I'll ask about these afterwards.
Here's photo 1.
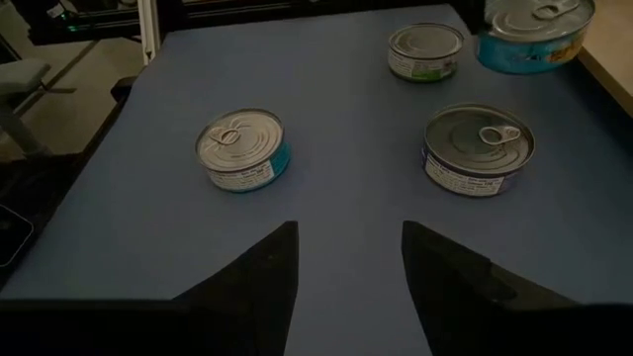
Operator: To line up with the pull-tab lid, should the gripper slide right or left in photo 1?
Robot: right
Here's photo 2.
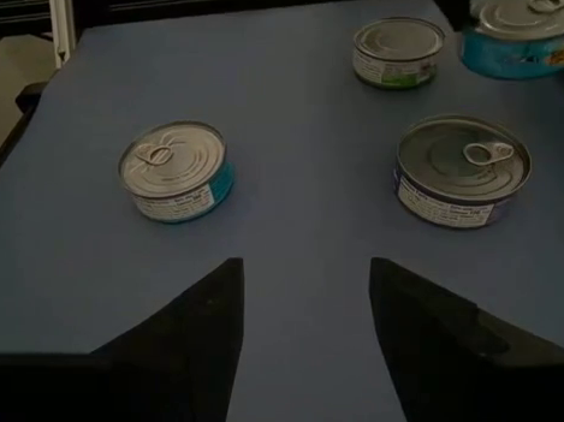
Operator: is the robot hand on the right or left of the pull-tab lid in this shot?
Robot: left
